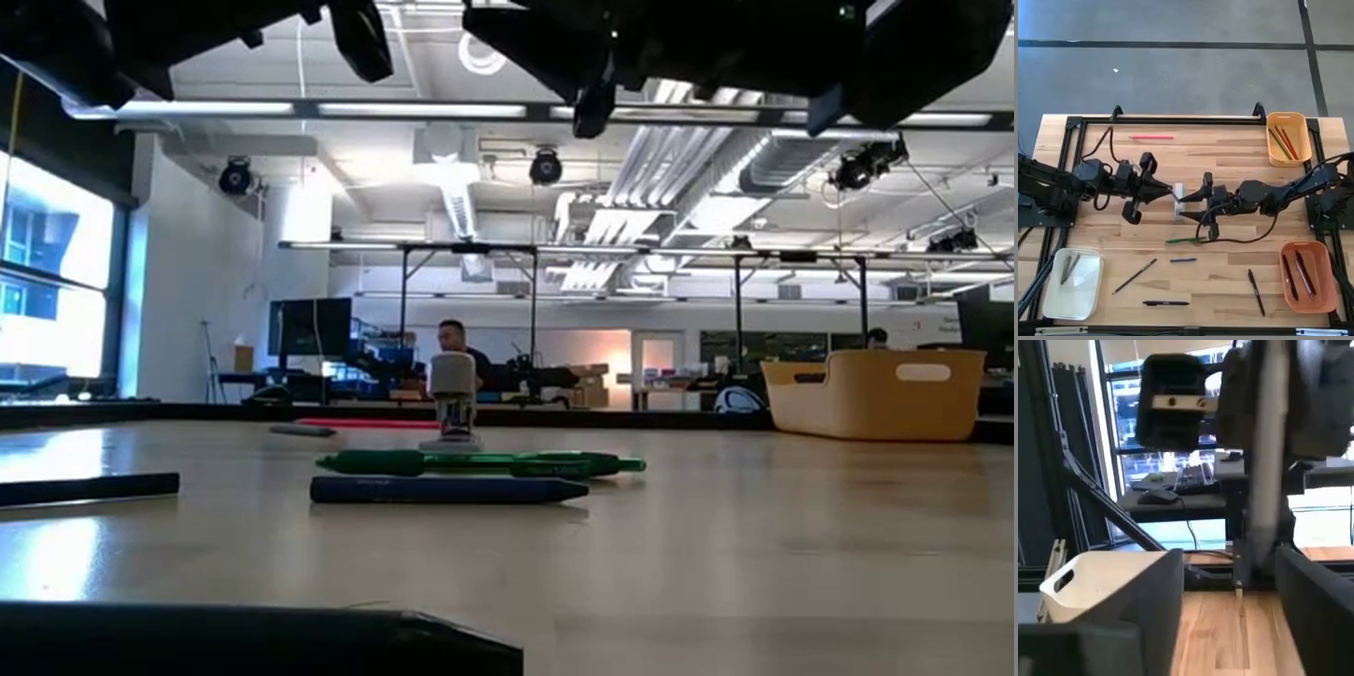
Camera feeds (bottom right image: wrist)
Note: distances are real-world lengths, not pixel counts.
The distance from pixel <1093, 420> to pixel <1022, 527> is 1280 millimetres.
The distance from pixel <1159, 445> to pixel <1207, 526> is 756 millimetres.
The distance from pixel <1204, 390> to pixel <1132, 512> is 741 millimetres.
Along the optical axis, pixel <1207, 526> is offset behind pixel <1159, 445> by 745 millimetres.
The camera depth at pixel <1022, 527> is 2656 millimetres.
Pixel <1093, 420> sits 3210 millimetres from the camera.
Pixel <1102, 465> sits 3394 millimetres from the camera.
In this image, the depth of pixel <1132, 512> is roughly 910 millimetres.
